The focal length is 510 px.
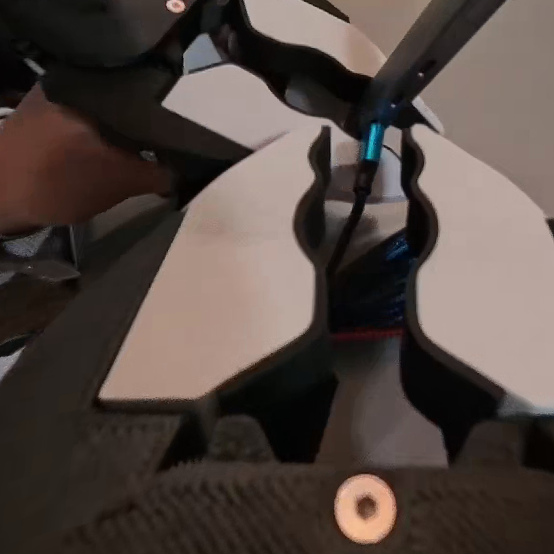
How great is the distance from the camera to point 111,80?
0.158 metres

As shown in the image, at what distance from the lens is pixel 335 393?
0.195 m

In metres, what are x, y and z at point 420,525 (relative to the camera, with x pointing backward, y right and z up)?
(-0.055, 0.015, -0.023)

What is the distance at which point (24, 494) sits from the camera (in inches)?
2.65

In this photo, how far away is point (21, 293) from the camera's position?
1393 millimetres

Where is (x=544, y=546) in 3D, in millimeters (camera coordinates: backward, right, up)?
(-51, 26, -25)

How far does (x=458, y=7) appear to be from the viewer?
10.4cm

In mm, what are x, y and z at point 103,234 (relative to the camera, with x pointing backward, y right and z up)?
(-283, -85, 26)

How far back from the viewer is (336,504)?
0.057 meters

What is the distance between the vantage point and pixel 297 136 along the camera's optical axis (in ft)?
0.382

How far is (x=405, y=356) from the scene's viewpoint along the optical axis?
0.080 m

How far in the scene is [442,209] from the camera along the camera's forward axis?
9.3 centimetres
